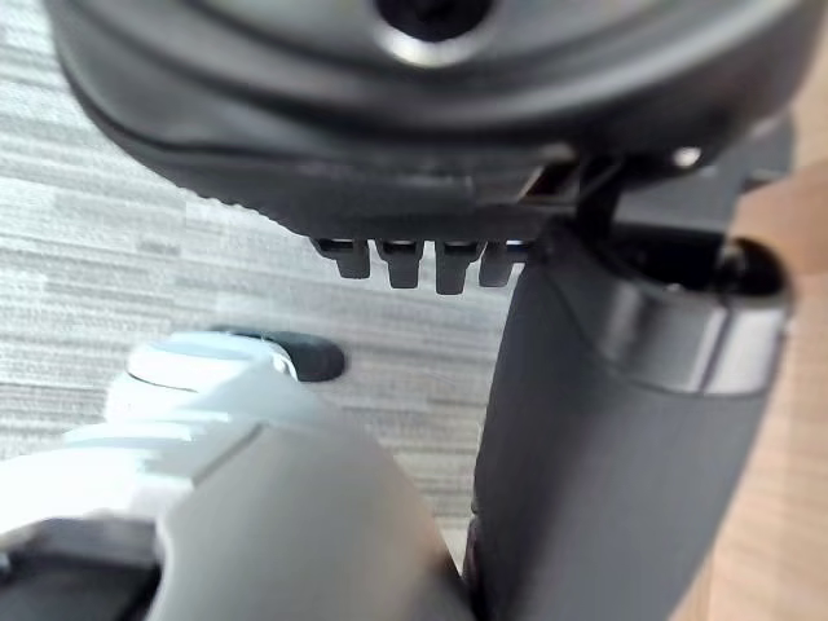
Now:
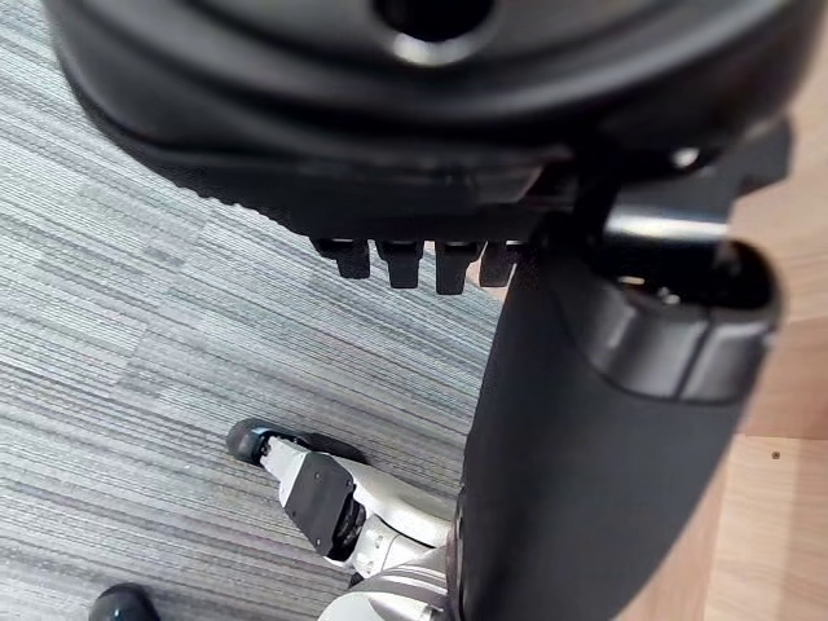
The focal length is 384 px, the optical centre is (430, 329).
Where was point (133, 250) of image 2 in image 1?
[130, 249]
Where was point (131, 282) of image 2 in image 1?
[139, 282]
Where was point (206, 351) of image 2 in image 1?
[229, 329]
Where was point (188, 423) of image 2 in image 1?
hidden
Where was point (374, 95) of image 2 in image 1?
on the gripper
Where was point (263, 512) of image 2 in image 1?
hidden
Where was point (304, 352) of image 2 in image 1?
[322, 308]
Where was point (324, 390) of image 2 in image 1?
[350, 339]
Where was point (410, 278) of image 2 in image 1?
on the gripper
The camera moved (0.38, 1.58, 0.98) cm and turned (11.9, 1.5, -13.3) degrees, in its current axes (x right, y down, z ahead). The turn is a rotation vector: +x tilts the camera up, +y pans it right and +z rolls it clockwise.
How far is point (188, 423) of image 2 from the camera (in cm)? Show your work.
In image 1: hidden, so can't triangulate
Depth by eye ≈ 49.8 cm
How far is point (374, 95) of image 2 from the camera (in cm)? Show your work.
In image 1: it moves with the camera, so can't triangulate
Depth by eye ≈ 3.9 cm
